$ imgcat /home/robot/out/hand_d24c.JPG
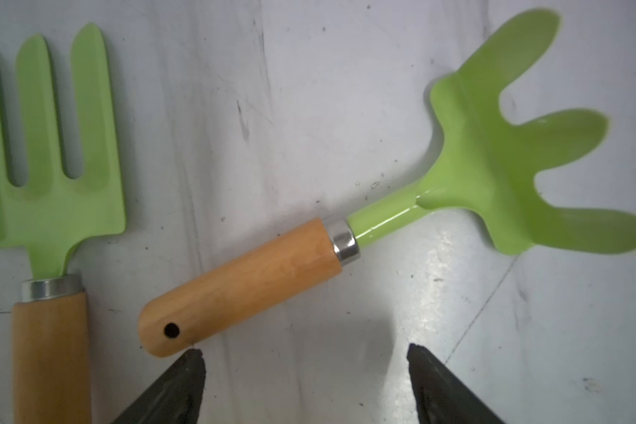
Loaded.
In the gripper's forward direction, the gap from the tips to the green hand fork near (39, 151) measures 0.039 metres.
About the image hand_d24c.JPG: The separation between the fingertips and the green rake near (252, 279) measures 0.036 metres.
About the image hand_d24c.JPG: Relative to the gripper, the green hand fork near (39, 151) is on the left.
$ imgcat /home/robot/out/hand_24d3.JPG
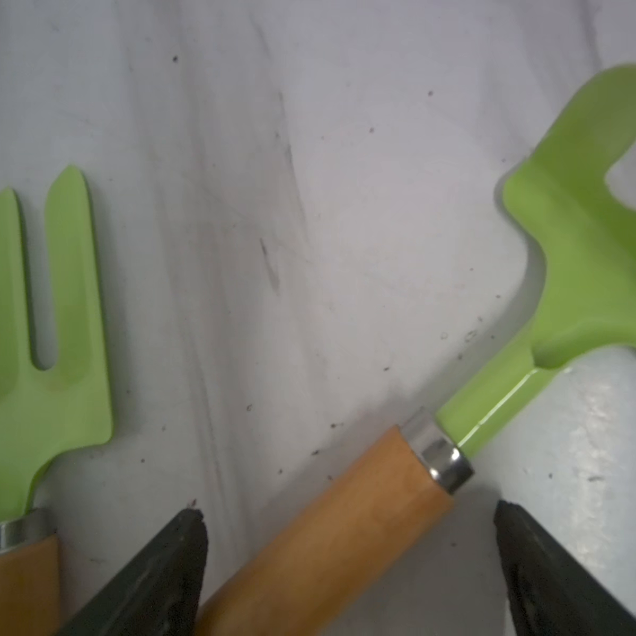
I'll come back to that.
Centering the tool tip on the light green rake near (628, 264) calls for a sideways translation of 0.071 metres to the right.
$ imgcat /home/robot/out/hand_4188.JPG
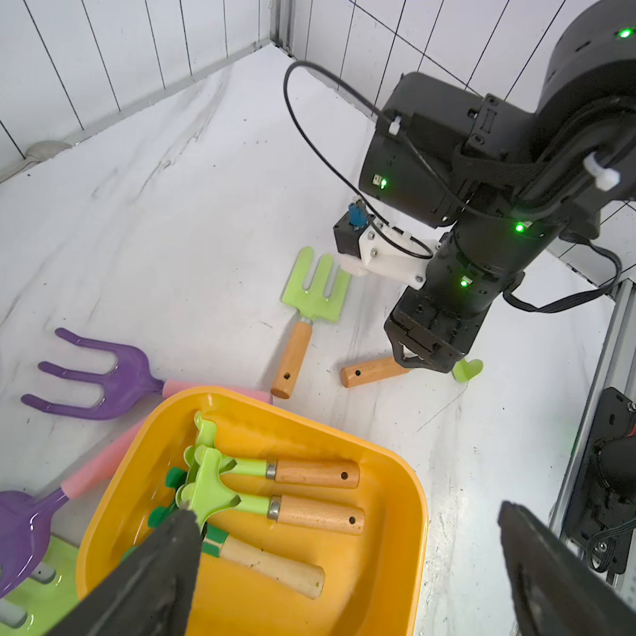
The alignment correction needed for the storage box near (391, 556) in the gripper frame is 0.047 metres to the right and 0.236 metres down.
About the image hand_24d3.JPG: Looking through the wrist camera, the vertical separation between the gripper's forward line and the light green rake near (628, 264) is 0.060 metres up.
